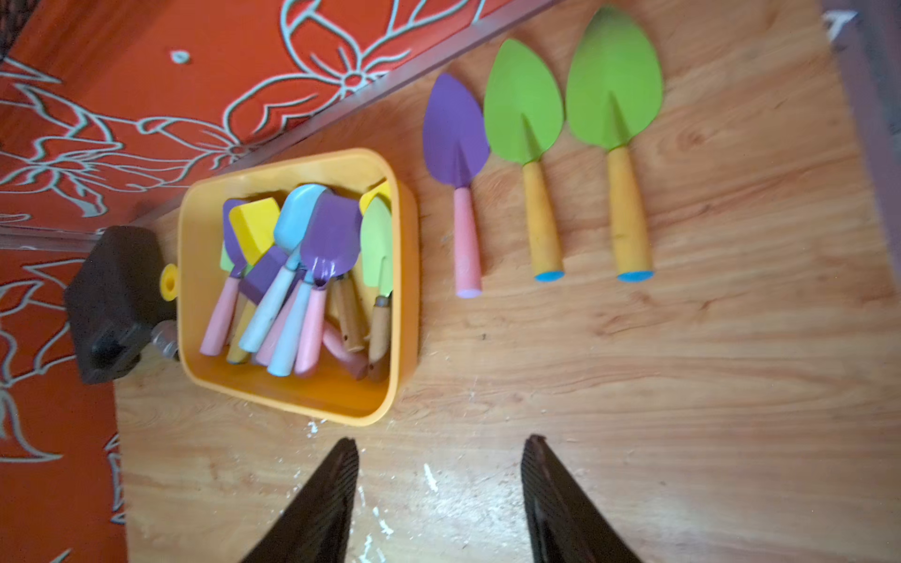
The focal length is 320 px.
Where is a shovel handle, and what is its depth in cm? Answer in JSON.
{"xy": [627, 208], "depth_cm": 24.5}
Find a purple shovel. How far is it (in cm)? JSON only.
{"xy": [455, 141], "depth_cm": 33.0}
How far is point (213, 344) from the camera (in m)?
0.432
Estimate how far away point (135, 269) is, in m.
0.539
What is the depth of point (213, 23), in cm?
31.7
